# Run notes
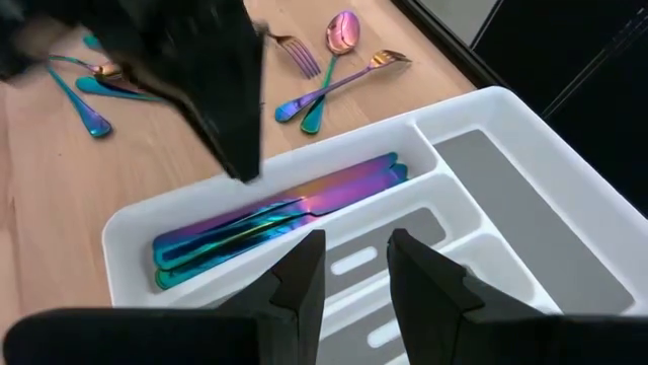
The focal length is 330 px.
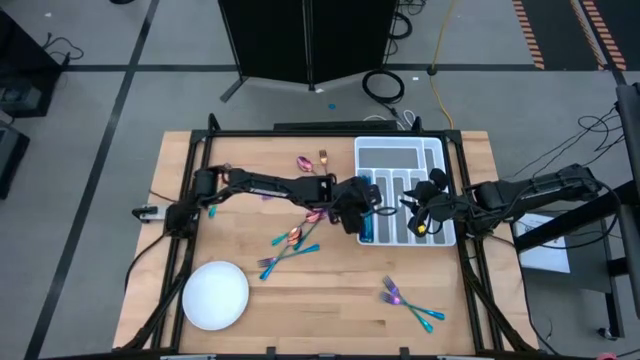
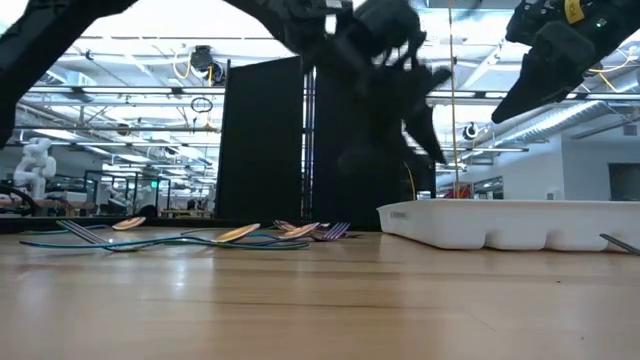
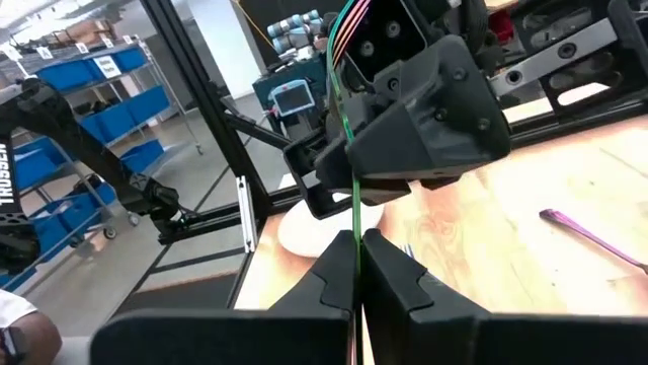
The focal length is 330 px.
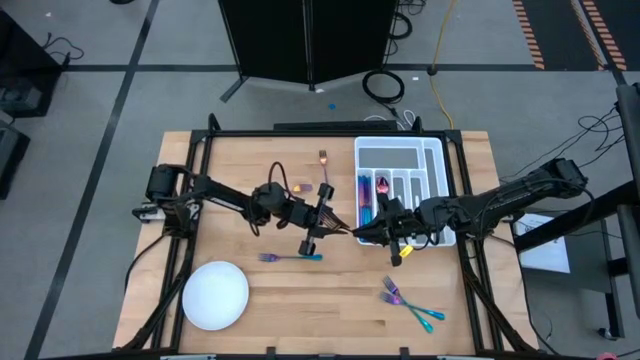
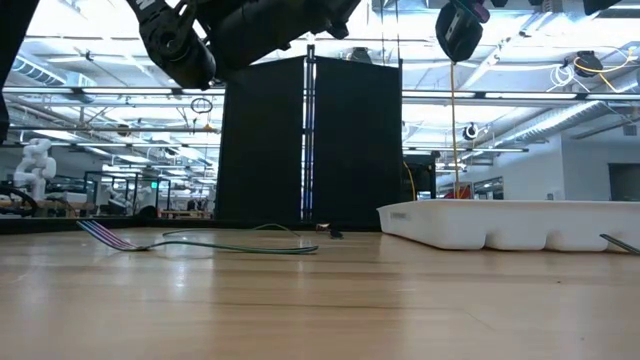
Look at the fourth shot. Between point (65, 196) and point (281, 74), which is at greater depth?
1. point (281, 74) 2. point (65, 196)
2.

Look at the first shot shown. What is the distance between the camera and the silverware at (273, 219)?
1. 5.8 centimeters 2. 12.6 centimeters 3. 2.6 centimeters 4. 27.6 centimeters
4.

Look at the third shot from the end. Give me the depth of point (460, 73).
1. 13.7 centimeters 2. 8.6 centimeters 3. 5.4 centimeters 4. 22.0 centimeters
1.

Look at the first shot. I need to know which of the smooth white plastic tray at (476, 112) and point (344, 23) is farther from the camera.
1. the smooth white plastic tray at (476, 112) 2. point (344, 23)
2.

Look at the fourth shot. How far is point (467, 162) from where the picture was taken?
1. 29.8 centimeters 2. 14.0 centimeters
2.

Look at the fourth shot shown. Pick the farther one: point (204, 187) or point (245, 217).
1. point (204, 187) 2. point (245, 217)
1.

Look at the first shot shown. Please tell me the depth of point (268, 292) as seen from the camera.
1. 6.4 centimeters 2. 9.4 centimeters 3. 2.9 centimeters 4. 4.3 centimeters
1.

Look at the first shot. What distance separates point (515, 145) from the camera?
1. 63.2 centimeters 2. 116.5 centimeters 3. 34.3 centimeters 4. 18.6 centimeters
3.

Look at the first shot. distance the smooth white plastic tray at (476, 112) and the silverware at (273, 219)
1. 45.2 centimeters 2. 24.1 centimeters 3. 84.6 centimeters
2.

